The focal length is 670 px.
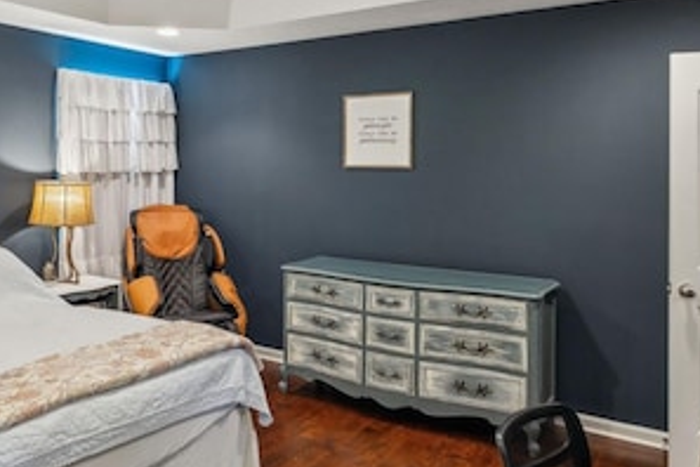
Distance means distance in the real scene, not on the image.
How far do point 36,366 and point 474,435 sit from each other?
245 cm

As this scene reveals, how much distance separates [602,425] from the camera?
3968 millimetres

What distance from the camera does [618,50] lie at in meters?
3.77

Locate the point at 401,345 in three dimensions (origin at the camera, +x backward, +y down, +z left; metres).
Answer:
(-3.95, 0.63, -0.27)

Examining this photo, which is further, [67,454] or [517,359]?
[517,359]

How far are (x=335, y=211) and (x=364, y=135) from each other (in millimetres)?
573

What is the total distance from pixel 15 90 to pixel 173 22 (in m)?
1.12

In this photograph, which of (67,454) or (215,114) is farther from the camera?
(215,114)

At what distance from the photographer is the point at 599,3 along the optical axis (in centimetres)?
379

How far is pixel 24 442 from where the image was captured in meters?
1.98

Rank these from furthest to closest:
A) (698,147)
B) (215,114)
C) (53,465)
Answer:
(215,114) → (698,147) → (53,465)

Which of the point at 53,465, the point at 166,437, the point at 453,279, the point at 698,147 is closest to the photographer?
the point at 53,465

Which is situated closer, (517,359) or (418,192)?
(517,359)

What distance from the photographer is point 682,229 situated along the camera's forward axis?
3.38 metres

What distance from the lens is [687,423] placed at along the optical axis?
11.3 feet

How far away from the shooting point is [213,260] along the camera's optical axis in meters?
4.81

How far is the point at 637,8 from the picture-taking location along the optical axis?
3703 mm

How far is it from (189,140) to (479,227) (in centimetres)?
242

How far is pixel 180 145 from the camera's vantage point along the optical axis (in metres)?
5.30

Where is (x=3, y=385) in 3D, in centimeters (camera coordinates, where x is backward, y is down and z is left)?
(-221, 53, 120)

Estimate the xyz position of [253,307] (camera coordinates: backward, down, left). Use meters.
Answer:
(-5.11, 0.56, 0.77)

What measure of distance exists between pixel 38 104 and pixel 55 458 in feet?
9.37

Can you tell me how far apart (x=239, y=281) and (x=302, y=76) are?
165 centimetres
